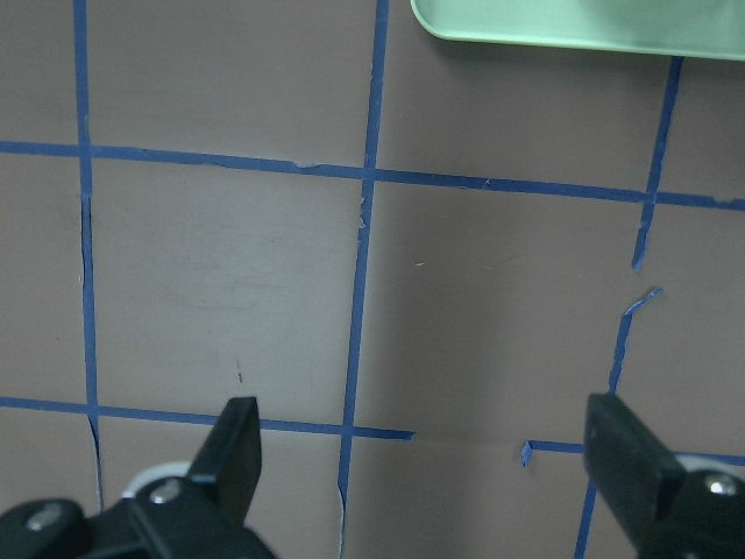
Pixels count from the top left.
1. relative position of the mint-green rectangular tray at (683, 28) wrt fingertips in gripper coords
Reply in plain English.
It needs 220 millimeters right, 175 millimeters up and 317 millimeters forward.
